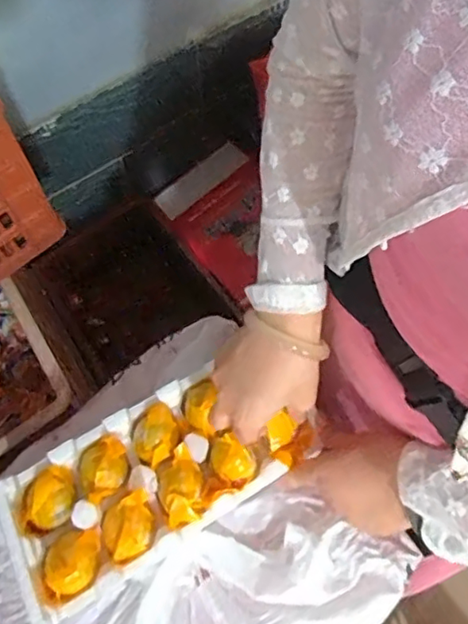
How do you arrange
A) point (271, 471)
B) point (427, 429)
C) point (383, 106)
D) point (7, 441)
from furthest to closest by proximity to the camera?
point (7, 441)
point (271, 471)
point (427, 429)
point (383, 106)

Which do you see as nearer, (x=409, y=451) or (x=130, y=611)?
(x=409, y=451)

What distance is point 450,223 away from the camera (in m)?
0.26

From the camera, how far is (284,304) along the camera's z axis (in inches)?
17.09

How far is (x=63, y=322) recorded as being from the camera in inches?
51.50

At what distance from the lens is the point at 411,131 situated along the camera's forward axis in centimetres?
25.3

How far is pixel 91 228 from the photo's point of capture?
123.2cm

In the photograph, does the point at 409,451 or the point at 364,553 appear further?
the point at 364,553

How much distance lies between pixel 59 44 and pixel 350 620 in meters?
0.81

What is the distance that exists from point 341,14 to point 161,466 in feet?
1.39

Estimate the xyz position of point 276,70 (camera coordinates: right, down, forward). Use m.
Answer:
(0.032, -0.185, 0.390)

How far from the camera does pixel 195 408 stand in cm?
55.5

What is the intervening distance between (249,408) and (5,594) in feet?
0.99

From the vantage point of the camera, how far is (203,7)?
91.1 centimetres

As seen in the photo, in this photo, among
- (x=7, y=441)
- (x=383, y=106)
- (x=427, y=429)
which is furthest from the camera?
(x=7, y=441)

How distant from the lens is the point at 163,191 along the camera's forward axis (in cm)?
126.3

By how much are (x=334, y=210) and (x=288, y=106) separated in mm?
91

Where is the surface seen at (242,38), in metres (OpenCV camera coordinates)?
(0.018, -0.554, 1.018)

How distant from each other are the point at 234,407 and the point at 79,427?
21.0 centimetres

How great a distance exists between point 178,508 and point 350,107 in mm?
374

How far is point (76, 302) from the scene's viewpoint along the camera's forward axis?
51.55 inches

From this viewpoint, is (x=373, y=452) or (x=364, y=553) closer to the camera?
(x=373, y=452)

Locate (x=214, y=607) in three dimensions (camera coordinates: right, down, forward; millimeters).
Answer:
(-19, 249, 561)
